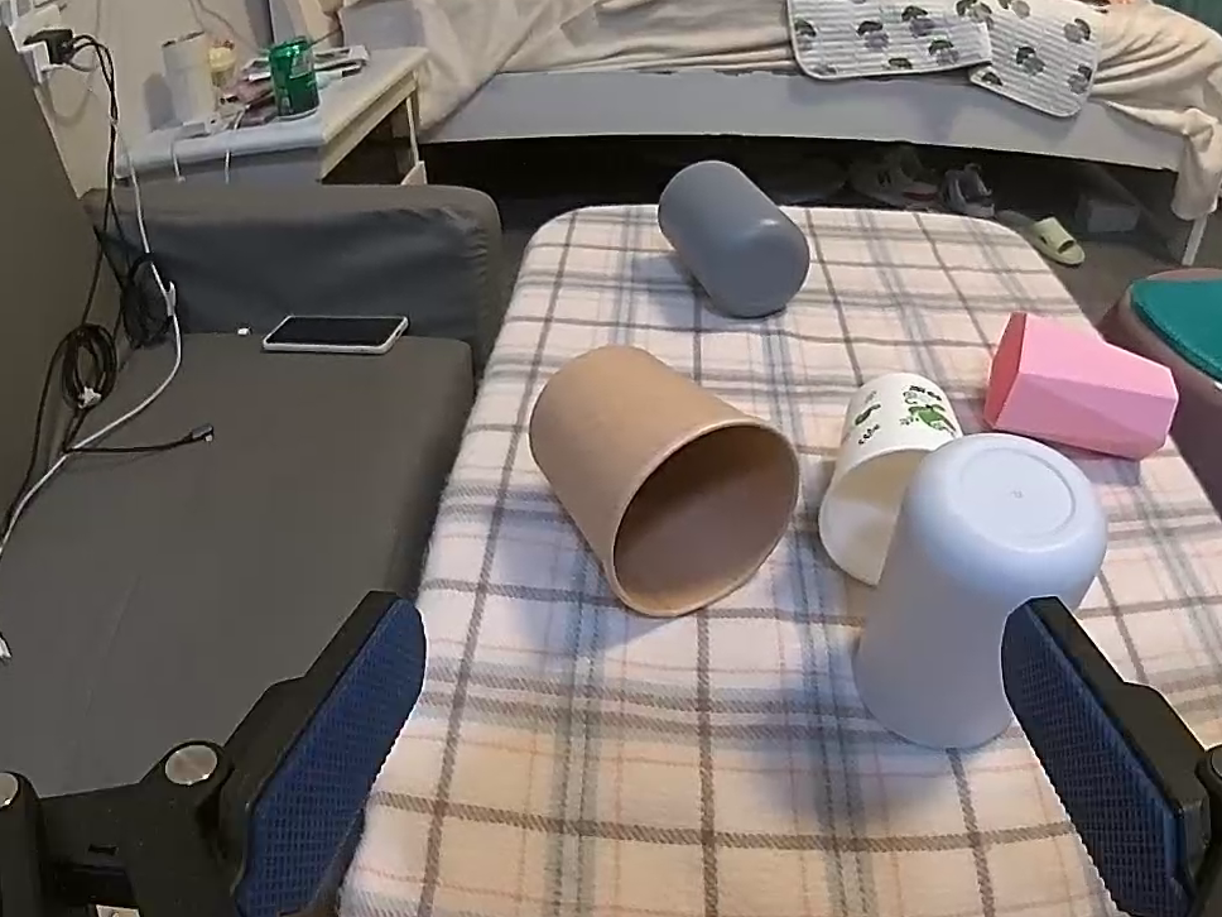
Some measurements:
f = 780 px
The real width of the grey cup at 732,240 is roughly 7.2 cm.
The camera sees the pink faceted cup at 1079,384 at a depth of 36.0 cm.
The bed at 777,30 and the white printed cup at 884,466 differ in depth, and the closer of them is the white printed cup.
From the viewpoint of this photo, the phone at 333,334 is 80.2 cm away.
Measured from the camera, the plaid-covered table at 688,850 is 22.7 cm away.
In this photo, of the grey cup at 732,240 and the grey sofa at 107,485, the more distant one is the grey sofa.
